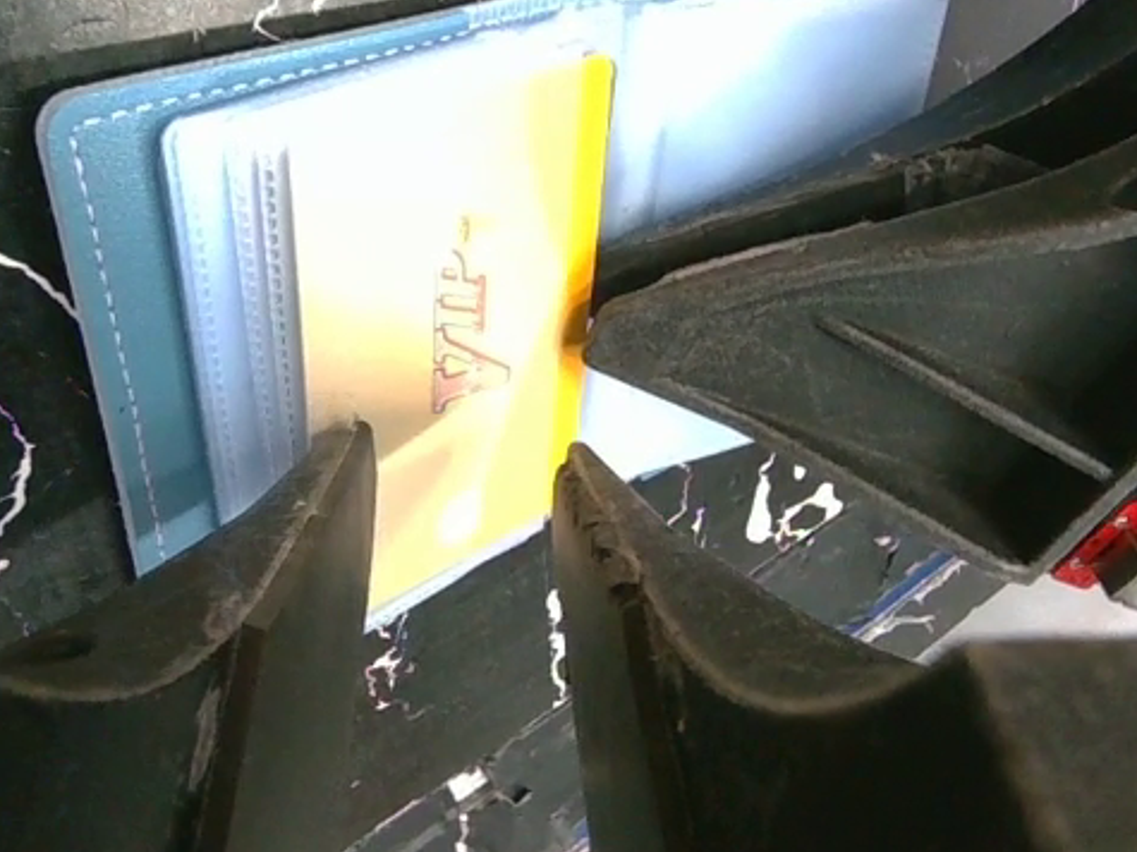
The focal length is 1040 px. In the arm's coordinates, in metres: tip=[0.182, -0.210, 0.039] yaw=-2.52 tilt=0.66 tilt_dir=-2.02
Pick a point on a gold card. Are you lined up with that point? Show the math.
Gold card: at (434, 271)
Going straight down, the gripper lands at: (410, 408)
Error right in the image ≈ 0.005 m
Error up in the image ≈ 0.022 m
Image right, in the arm's axes = (cos(yaw), sin(yaw)) = (cos(-2.52), sin(-2.52)) = (-0.813, -0.582)
Image up, in the arm's axes = (-sin(yaw), cos(yaw)) = (0.582, -0.813)
Move = error right × image right + error up × image up = 0.005 × (-0.813, -0.582) + 0.022 × (0.582, -0.813) = (0.009, -0.021) m
Goal = tip + move = (0.182, -0.210) + (0.009, -0.021) = (0.191, -0.231) m
Distance to move = √(0.009² + (-0.021)²) = 0.023 m
Lined up (within 0.02 m)? 0.023 ≥ 0.02, so no
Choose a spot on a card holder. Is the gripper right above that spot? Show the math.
Card holder: at (104, 223)
Going straight down, the gripper lands at: (410, 408)
Error right in the image ≈ -0.036 m
Error up in the image ≈ 0.038 m
Image right, in the arm's axes = (cos(yaw), sin(yaw)) = (cos(-2.52), sin(-2.52)) = (-0.813, -0.582)
Image up, in the arm's axes = (-sin(yaw), cos(yaw)) = (0.582, -0.813)
Move = error right × image right + error up × image up = -0.036 × (-0.813, -0.582) + 0.038 × (0.582, -0.813) = (0.051, -0.010) m
Goal = tip + move = (0.182, -0.210) + (0.051, -0.010) = (0.233, -0.220) m
Distance to move = √(0.051² + (-0.010)²) = 0.052 m
Lined up (within 0.02 m)? 0.052 ≥ 0.02, so no
